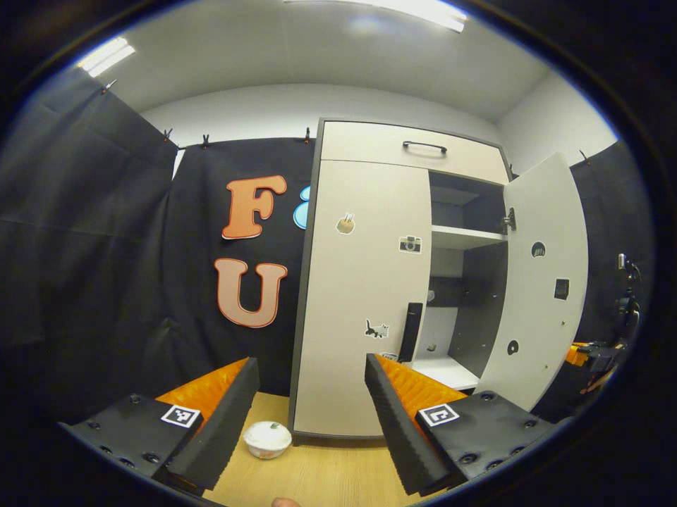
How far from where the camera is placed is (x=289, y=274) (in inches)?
35.09

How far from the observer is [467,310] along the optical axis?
0.639 meters

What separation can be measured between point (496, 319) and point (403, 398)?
1.840ft

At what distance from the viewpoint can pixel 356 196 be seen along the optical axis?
18.78 inches

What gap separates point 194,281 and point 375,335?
0.830m

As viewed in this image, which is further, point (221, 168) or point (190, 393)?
point (221, 168)

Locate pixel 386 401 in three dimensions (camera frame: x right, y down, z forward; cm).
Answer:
(2.7, 8.4, 9.0)

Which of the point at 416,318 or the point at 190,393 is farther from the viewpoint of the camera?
the point at 416,318

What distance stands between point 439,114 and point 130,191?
195.2 cm

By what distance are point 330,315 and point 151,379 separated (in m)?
0.895

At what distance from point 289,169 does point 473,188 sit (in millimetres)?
762

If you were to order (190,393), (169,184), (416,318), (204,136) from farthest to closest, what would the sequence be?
1. (204,136)
2. (169,184)
3. (416,318)
4. (190,393)

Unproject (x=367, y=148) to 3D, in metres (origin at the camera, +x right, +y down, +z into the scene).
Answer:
(0.079, -0.290, 0.493)

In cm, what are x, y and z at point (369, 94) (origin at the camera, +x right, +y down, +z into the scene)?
(29.6, -138.1, 131.0)

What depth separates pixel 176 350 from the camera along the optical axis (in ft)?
2.455

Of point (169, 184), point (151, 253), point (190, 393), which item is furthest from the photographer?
point (169, 184)

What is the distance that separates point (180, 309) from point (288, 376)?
608mm

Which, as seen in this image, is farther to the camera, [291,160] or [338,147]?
[291,160]

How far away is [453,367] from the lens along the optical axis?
55.7cm

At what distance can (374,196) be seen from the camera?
47.6 cm

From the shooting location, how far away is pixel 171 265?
2.596 feet

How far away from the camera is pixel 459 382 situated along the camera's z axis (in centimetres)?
44.9

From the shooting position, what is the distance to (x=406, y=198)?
473mm
